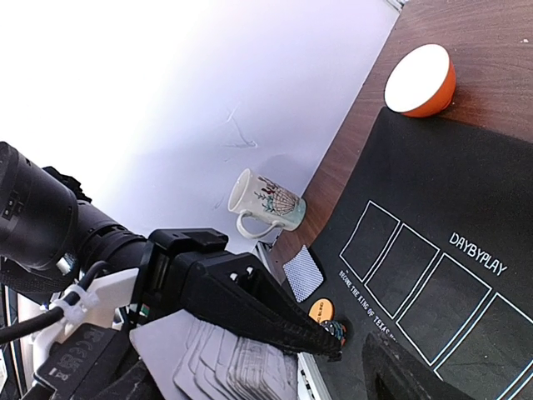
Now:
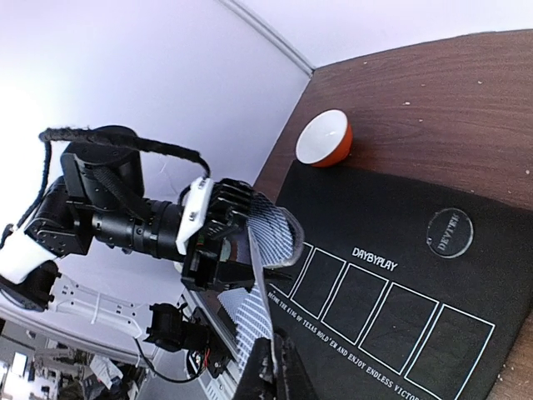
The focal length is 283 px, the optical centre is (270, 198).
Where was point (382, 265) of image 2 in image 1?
[487, 265]
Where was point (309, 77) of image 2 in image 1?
[398, 11]
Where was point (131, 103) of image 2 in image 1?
[188, 47]
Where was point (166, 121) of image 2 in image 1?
[232, 63]
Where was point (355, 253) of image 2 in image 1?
[453, 241]
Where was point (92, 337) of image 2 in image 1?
hidden
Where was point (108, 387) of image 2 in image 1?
hidden
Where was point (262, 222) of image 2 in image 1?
moved
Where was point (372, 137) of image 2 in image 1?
[481, 82]
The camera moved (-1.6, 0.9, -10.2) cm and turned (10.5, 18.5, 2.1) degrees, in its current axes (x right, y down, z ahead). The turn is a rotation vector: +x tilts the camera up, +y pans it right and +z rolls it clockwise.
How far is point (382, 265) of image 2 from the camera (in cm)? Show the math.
In image 1: (487, 265)
Lens distortion: too large to triangulate
Depth ~ 34.8 cm
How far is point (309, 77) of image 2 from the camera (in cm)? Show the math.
In image 1: (398, 11)
Lens distortion: too large to triangulate
Depth ~ 81.8 cm
